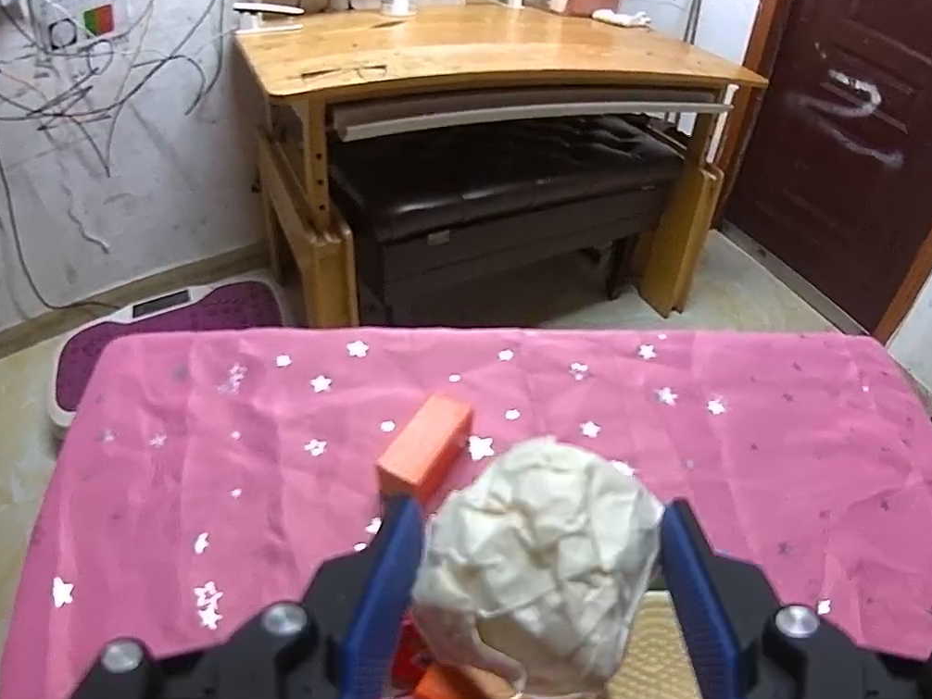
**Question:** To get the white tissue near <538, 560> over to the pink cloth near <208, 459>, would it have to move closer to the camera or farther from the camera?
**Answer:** farther

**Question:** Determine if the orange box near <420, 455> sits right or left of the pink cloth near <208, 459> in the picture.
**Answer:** right

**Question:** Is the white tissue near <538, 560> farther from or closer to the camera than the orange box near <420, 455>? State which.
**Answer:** closer

